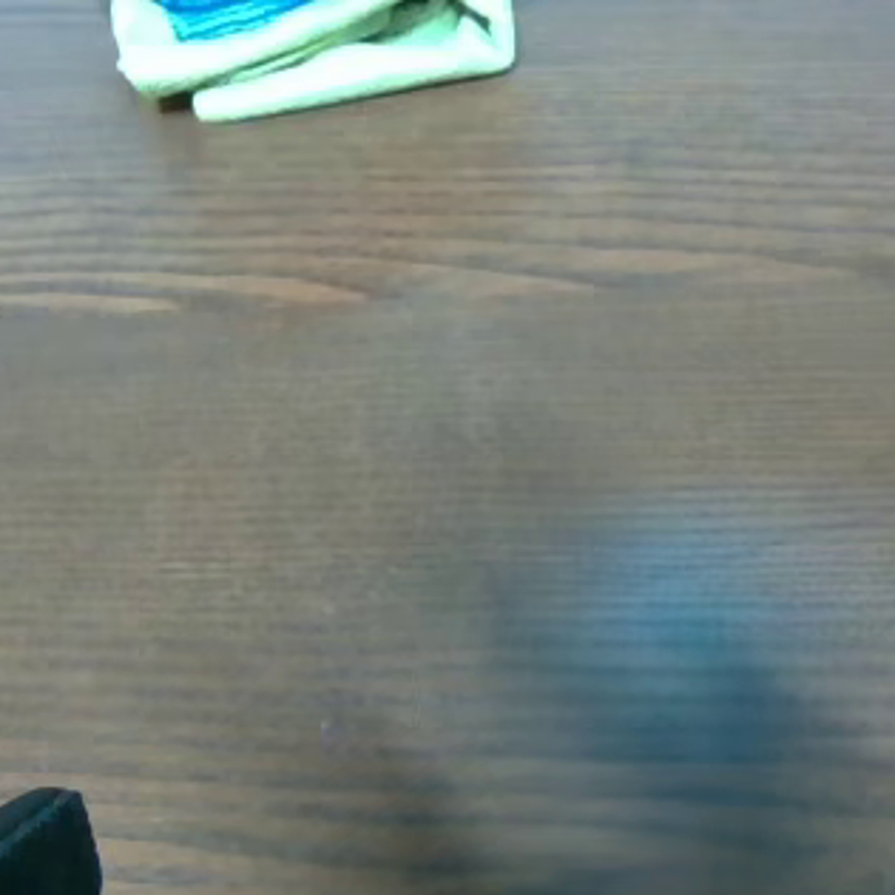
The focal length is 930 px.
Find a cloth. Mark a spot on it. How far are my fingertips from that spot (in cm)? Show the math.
Where the fingertips would meet: at (499, 839), depth ≈ 9.5 cm
Cloth: at (265, 58), depth ≈ 35.5 cm
Ahead = object depth - fingertip depth = 35.5 - 9.5 = 26.0 cm
Right of the fingertips ≈ -9.3 cm
Down from the fingertips ≈ -21.0 cm
Total distance = sqrt(ahead^2 + right^2 + down^2) = sqrt(26.0^2 + (-9.3)^2 + (-21.0)^2) = 34.7 cm
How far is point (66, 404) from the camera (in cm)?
28.0
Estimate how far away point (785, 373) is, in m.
0.277
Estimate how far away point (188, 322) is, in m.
0.299
